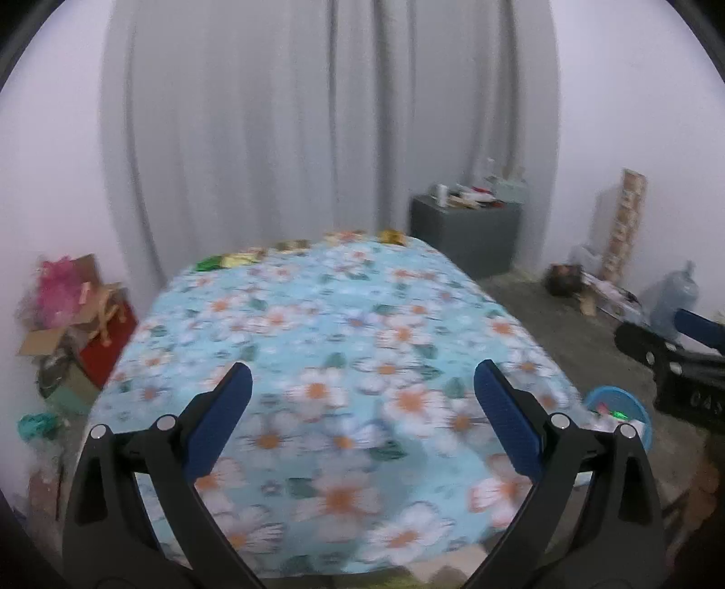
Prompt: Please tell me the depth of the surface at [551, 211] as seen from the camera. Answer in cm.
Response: 125

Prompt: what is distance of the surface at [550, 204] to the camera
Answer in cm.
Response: 123

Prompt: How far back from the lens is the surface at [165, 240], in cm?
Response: 102

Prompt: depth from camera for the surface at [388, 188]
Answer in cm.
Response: 127

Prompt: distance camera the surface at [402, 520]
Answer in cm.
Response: 15

